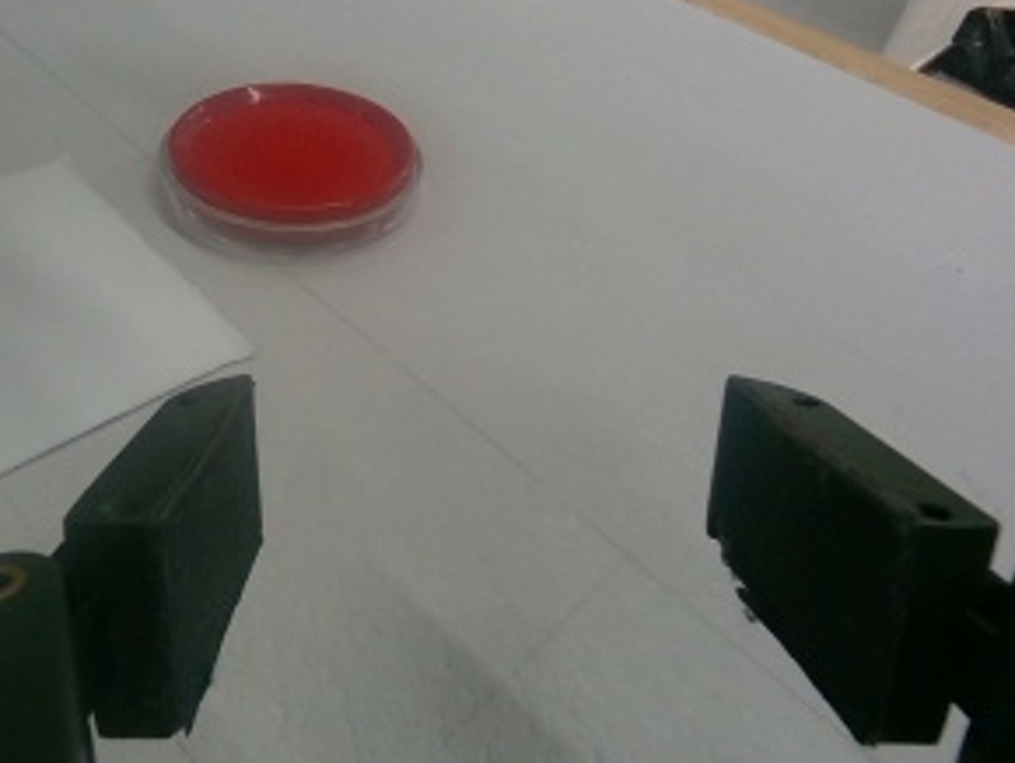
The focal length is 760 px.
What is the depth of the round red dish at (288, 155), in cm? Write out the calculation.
True size: about 7.4 cm
Edges: (166, 162), (418, 162)
Apparent size = 418 - 166 = 252 px
Distance = focal length * true size / apparent size = 760 * 7.4 / 252 = 22.3 cm
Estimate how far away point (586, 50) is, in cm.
33.6
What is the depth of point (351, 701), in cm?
13.7
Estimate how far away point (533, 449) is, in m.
0.182
